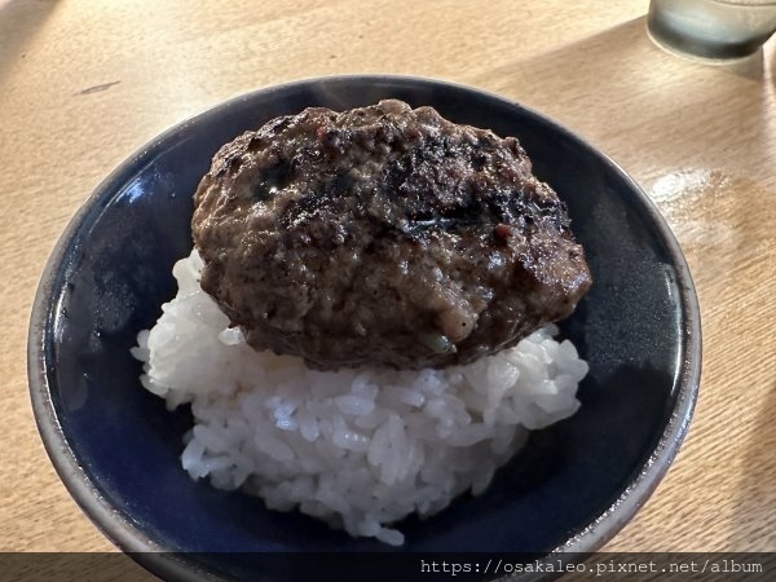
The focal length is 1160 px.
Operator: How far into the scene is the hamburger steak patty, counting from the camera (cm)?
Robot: Approximately 25.0 centimeters.
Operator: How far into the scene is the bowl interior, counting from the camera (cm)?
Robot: Approximately 26.2 centimeters.
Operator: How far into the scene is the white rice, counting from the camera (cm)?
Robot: Approximately 27.2 centimeters.
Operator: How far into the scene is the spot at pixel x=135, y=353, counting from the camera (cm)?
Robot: Approximately 28.3 centimeters.
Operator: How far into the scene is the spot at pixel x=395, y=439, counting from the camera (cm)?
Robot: Approximately 27.0 centimeters.
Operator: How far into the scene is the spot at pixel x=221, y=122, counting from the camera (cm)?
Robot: Approximately 30.8 centimeters.
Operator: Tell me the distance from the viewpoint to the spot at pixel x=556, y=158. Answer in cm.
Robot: Approximately 30.4 centimeters.
